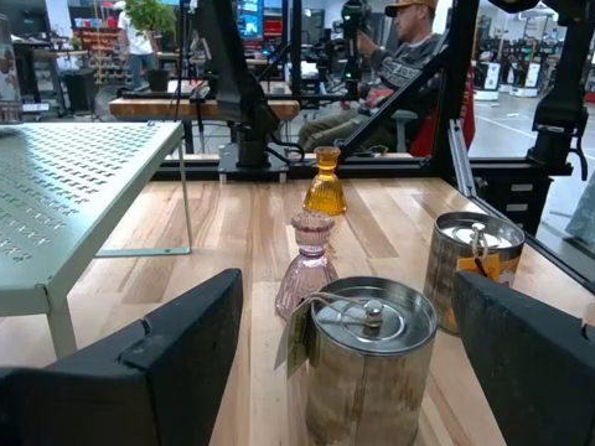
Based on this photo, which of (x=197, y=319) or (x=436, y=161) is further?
(x=436, y=161)

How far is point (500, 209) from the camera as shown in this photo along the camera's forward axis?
2.733 feet

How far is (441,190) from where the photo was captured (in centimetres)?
73.9

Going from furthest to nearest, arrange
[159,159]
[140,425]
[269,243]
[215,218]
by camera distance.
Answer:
[215,218], [269,243], [159,159], [140,425]

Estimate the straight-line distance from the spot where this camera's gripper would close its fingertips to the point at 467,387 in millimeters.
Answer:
267

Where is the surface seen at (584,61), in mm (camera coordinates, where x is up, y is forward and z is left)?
(297, 708, -526)

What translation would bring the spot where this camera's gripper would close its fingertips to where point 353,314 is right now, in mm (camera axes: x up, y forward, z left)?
(-37, 142, -21)

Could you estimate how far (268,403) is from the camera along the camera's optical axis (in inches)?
11.96

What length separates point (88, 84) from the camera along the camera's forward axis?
3.531 m

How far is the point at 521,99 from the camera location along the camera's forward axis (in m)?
4.125

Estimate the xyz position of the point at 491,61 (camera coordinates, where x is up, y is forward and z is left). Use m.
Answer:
(1.629, 3.945, -1.953)

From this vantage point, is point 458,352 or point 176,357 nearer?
point 176,357

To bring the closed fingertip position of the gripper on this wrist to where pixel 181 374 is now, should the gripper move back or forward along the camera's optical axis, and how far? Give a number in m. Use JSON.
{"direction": "back", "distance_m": 0.039}

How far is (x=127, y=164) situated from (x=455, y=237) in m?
0.292

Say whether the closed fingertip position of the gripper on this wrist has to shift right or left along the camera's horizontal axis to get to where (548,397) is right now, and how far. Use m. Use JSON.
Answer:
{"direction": "right", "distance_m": 0.030}

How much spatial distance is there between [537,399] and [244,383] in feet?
0.923

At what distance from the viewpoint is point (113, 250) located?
50.9 cm

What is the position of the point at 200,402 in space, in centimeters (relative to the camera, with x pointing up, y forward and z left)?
(-3.5, 7.8, 1.9)

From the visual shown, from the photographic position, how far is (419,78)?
72.4cm

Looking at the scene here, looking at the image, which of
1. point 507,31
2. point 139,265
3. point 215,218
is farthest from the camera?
point 507,31

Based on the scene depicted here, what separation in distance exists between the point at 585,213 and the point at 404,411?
2926mm

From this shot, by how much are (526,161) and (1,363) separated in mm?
923

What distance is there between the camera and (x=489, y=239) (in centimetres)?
35.3

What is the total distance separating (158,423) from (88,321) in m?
0.377

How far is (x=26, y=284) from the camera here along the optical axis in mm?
169

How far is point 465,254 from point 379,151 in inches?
20.68

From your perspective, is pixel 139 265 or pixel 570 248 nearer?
pixel 139 265
